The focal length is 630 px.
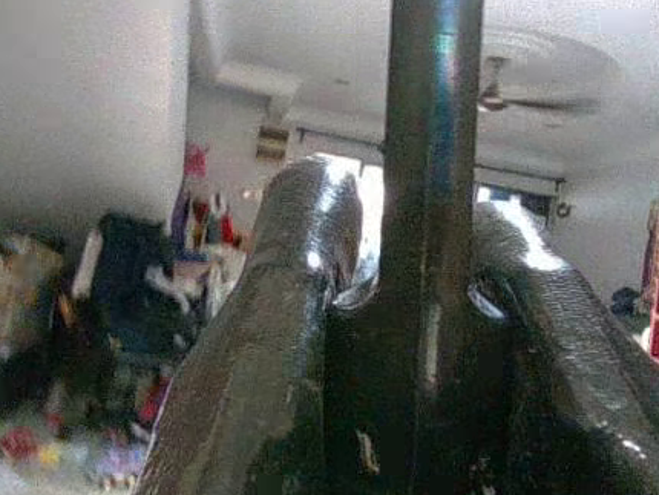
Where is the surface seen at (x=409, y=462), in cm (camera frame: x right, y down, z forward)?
(0.9, 2.3, 7.0)

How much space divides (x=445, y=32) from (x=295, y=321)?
0.121 ft

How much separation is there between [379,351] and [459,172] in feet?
0.072

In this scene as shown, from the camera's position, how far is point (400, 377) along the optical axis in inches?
2.74

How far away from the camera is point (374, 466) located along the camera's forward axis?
0.234 feet

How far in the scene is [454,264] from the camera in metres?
0.068

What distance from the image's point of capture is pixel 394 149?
0.072 meters

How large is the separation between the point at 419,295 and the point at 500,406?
0.016 metres

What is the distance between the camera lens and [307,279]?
2.80 inches

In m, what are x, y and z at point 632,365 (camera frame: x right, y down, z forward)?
(0.029, 0.011, 0.060)

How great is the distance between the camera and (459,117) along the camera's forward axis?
72 mm

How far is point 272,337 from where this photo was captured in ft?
0.205

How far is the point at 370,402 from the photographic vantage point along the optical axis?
0.233ft

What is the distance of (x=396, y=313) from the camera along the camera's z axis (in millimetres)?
69

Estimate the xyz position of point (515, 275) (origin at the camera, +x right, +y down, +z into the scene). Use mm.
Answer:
(22, 3, 74)

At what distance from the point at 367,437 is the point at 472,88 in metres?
0.042
